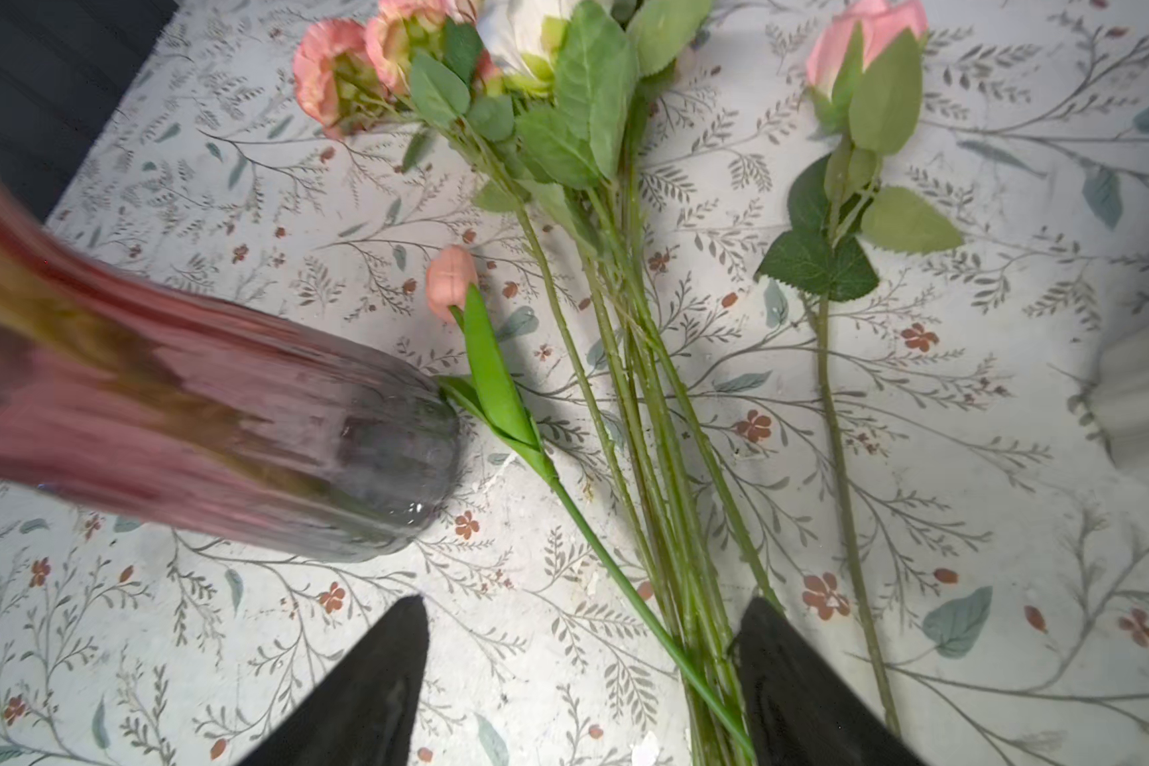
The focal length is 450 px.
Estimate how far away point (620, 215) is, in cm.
23.1
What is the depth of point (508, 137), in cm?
30.0
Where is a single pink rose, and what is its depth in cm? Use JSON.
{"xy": [872, 28], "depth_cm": 23.2}
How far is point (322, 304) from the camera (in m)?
0.328
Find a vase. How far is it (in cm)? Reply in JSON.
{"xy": [210, 428], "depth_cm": 13.8}
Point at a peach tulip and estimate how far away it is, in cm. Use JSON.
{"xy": [453, 284], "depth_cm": 26.5}
